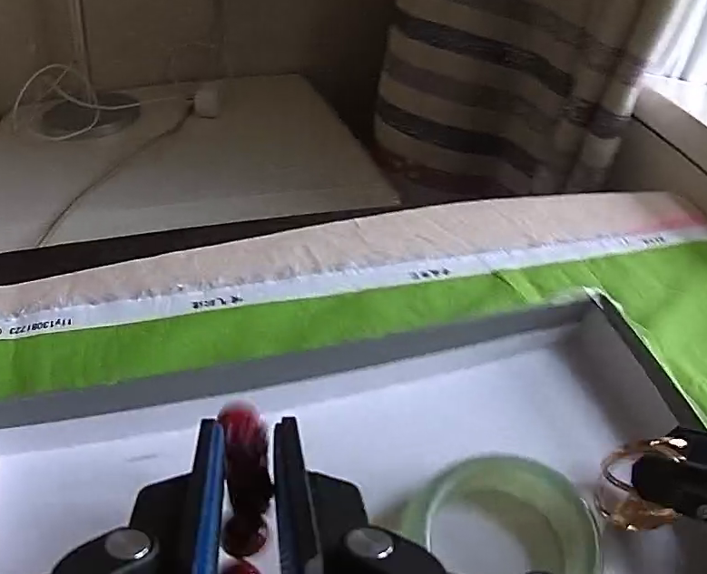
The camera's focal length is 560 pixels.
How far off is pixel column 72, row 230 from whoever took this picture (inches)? 20.5
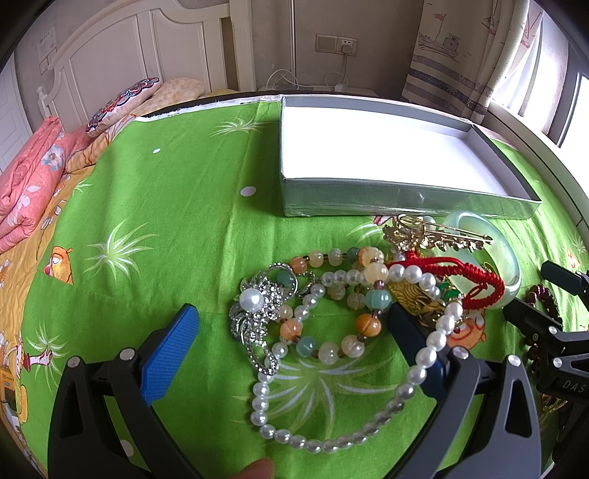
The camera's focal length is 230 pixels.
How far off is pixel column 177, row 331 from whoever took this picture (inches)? 3.4
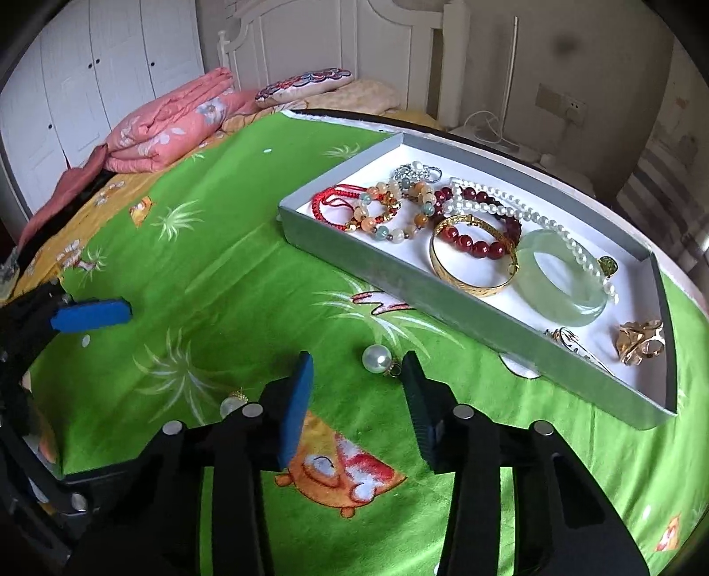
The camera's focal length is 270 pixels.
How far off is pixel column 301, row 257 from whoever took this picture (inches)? 6.9
